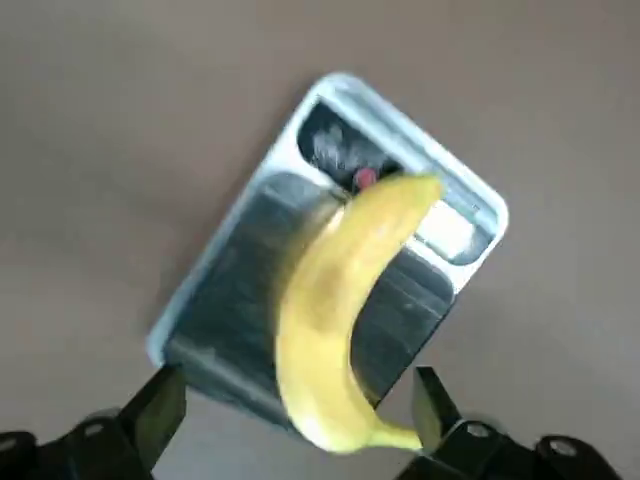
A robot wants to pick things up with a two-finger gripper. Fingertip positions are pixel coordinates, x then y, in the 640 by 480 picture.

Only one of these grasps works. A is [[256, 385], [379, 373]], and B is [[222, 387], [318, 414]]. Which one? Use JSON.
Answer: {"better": "A", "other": "finger_hits_object"}

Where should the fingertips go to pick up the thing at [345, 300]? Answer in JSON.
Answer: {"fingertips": [[254, 325], [361, 321]]}

